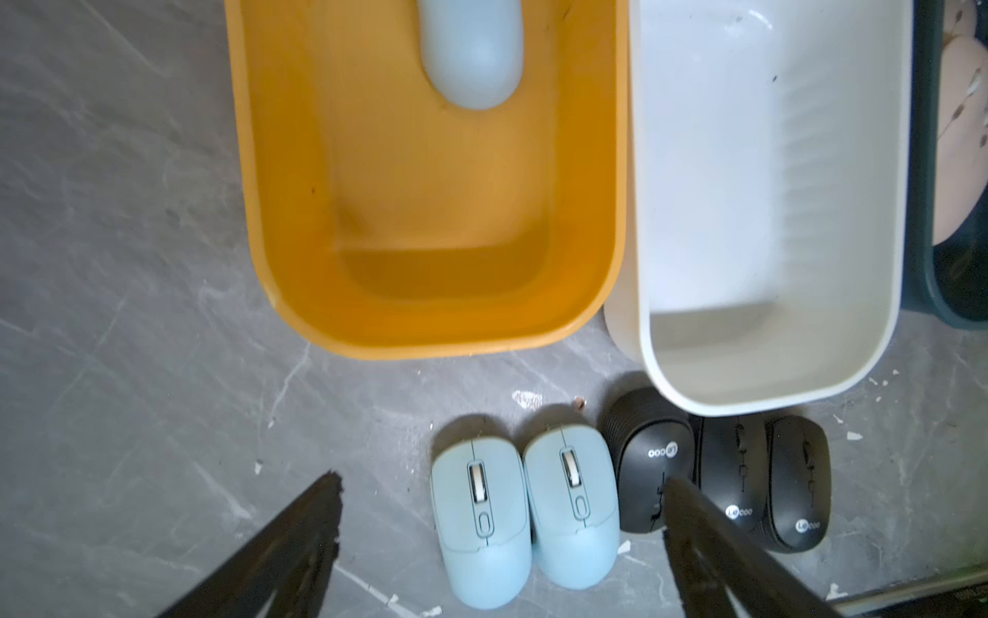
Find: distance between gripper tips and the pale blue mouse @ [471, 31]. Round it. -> 20 cm from the fingertips.
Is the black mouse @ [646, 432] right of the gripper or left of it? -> Right.
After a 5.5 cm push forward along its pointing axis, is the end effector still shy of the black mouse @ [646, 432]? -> Yes
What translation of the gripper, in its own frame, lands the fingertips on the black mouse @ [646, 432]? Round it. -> Move 9 cm right, 8 cm down and 10 cm forward.
